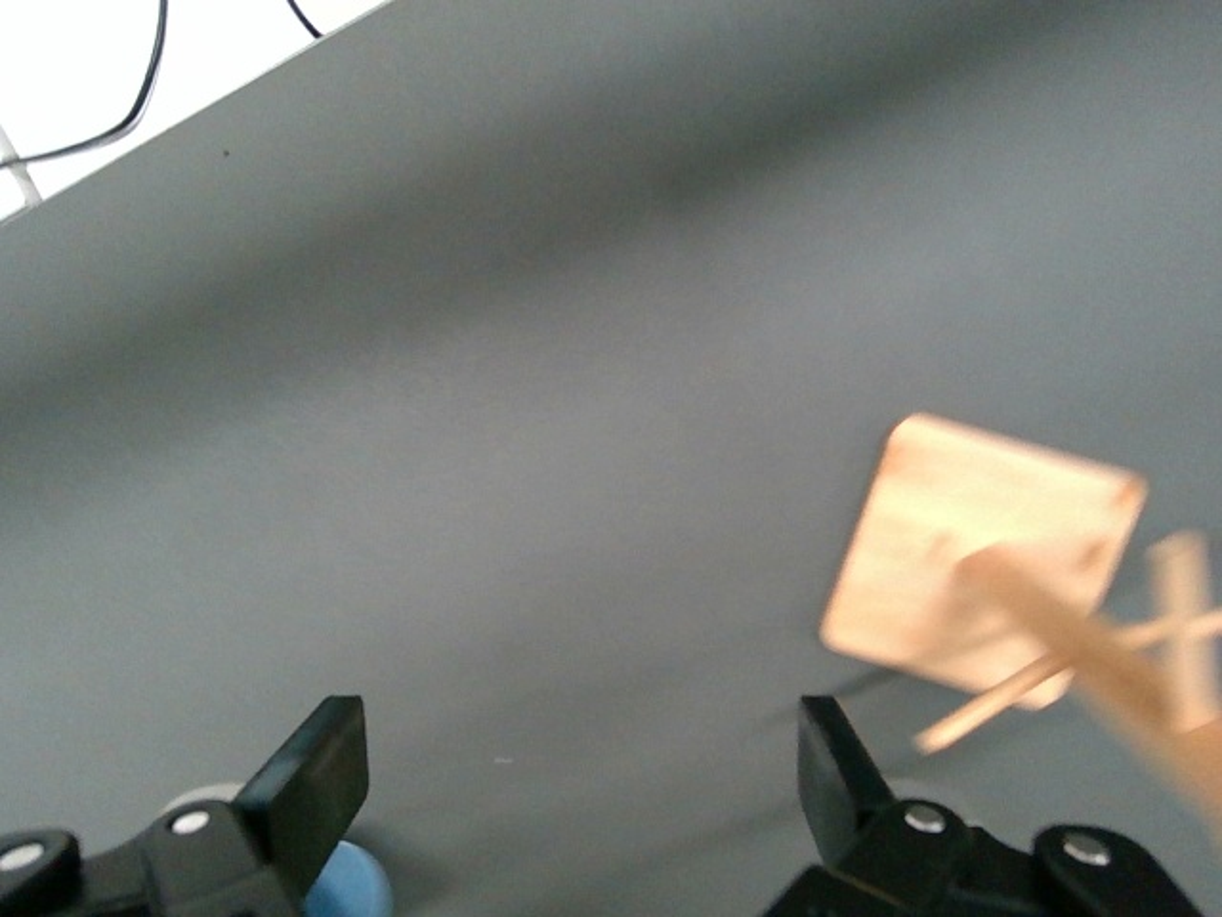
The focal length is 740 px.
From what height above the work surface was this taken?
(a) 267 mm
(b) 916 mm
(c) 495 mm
c
